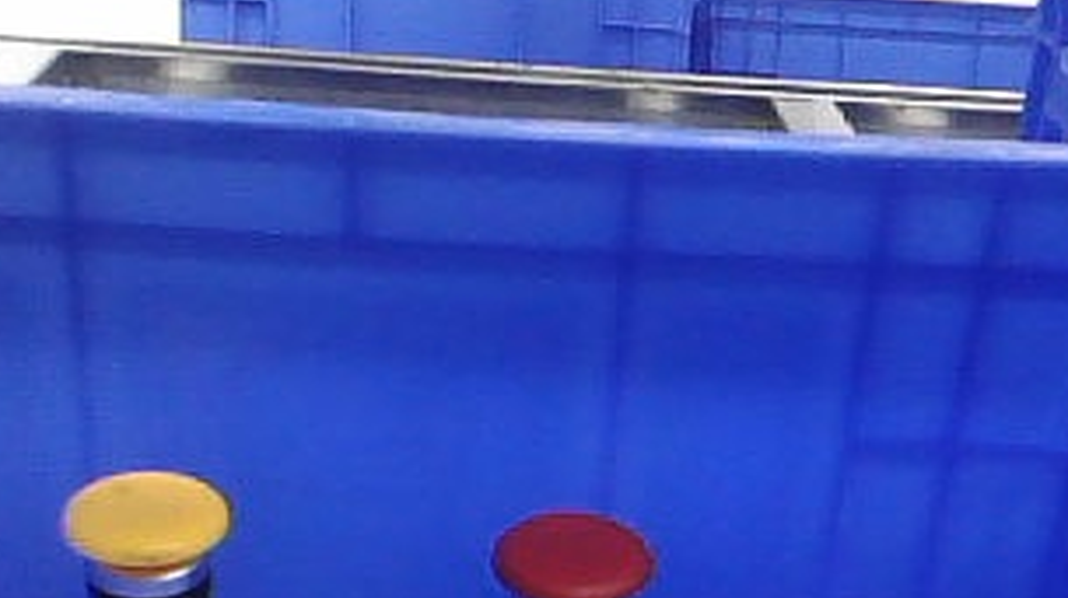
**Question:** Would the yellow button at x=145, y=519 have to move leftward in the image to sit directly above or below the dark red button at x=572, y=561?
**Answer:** no

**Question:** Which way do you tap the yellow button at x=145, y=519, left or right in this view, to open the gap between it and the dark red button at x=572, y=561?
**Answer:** left

